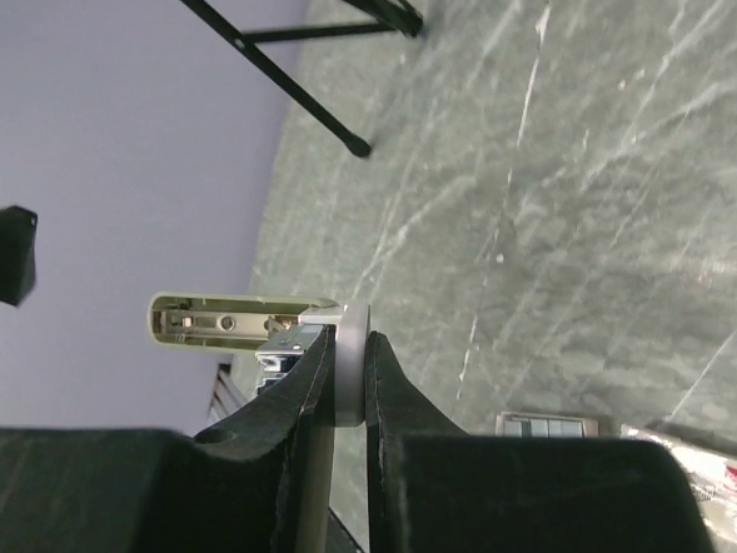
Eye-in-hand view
- What's the z-distance of pixel (x=409, y=203) from the camera, in m? No need to be exact.
= 0.43
- How far into the scene is pixel (x=162, y=228), counting from the camera, in m? No need to be exact.
= 0.74
- pixel (x=433, y=499) or pixel (x=685, y=314) nearer to camera
= pixel (x=433, y=499)
